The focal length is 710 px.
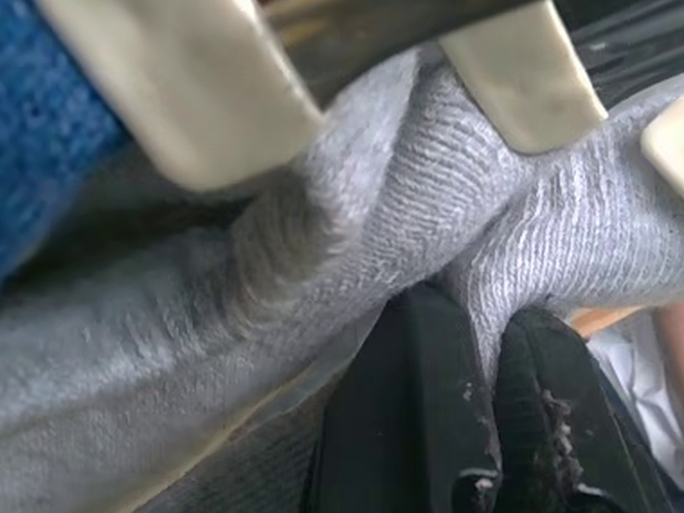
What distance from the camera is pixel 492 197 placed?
0.240ft

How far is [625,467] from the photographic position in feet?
0.20

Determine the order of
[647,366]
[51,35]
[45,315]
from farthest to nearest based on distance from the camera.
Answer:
1. [647,366]
2. [45,315]
3. [51,35]

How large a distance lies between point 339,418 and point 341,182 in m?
0.02

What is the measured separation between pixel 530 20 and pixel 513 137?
10 mm

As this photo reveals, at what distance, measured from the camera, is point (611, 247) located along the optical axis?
0.09 metres

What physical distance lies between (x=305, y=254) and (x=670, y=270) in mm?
63

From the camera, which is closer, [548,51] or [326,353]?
[548,51]

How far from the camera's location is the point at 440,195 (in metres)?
0.07

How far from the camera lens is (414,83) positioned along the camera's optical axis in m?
0.06

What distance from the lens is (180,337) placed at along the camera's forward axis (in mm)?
77

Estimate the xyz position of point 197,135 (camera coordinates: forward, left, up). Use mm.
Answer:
(57, 11, 9)

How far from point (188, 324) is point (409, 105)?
3.3cm

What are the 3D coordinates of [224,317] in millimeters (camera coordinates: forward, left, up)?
(76, 12, -6)

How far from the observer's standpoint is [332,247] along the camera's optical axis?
0.225ft

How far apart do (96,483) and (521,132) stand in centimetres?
7.3

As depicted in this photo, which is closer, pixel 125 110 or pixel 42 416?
pixel 125 110

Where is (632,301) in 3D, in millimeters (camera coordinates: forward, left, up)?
(97, -41, -6)

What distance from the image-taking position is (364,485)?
0.06 m

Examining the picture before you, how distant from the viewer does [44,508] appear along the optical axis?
3.94 inches

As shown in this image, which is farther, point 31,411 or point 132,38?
point 31,411

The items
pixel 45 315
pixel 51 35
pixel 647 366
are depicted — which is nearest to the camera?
pixel 51 35

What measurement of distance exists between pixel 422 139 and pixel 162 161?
0.075ft
